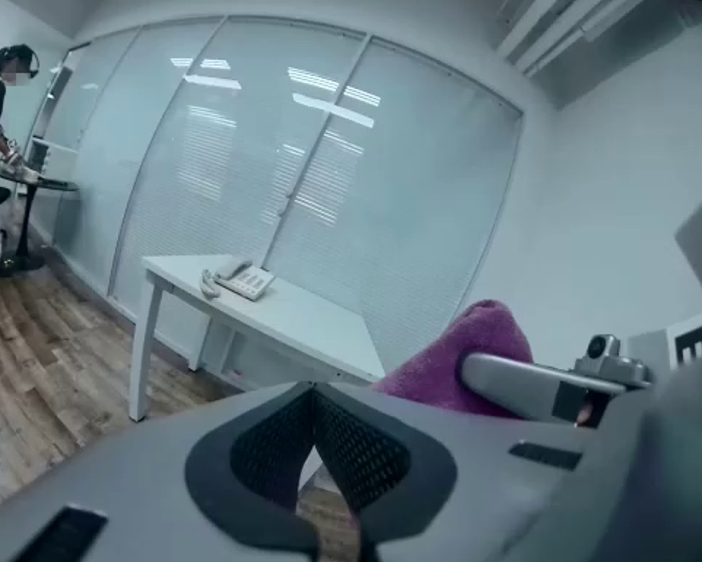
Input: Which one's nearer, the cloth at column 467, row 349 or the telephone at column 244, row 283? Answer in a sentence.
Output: Pretty sure it's the cloth.
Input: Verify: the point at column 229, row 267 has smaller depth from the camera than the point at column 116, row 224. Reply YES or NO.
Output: YES
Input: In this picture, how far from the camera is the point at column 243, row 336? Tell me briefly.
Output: Depth: 1188 mm.
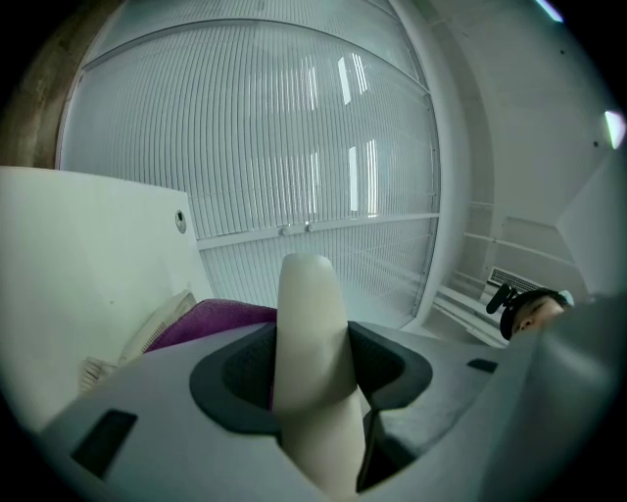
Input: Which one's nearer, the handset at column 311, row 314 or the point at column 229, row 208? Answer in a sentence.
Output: Pretty sure it's the handset at column 311, row 314.
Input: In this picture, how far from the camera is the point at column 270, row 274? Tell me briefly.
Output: Depth: 607 mm.
